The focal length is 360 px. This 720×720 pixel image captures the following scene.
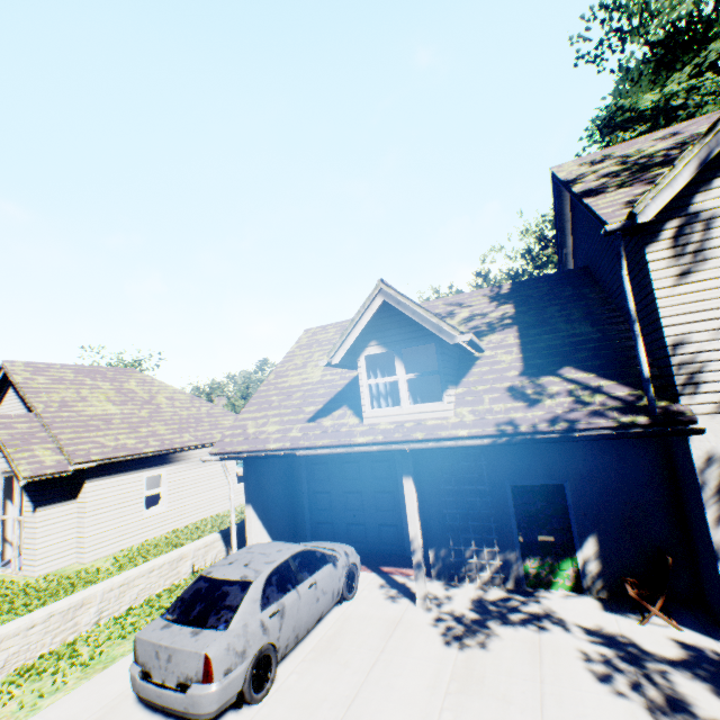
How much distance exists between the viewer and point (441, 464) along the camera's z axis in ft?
28.2

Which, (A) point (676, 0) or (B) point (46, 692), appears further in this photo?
(A) point (676, 0)

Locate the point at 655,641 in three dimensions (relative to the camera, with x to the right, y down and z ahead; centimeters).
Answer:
(474, 452, 577)

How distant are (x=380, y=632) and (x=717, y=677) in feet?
16.2

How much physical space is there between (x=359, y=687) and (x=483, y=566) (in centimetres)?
391

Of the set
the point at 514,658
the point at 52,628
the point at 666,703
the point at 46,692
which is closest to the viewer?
the point at 666,703

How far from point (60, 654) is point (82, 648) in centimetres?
37

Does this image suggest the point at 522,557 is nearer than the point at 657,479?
No

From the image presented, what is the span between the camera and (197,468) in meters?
16.9

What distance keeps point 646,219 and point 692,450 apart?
12.6 ft

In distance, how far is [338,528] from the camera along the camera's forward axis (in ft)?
36.8

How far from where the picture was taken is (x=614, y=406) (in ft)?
21.1

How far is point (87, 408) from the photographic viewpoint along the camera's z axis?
15.1 meters

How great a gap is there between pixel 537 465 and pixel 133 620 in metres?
9.77

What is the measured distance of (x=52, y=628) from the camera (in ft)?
24.2

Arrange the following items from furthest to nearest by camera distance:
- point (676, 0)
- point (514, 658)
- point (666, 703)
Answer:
1. point (676, 0)
2. point (514, 658)
3. point (666, 703)

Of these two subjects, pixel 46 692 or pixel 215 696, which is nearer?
pixel 215 696

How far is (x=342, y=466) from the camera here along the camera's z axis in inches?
446

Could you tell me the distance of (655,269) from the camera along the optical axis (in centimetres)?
627

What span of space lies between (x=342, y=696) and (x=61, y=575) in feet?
36.3

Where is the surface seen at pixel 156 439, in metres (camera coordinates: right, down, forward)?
(-8.82, 3.45, 15.64)

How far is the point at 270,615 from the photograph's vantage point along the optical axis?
5.86 m

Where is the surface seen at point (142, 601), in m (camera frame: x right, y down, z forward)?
(-5.47, 6.06, 9.04)
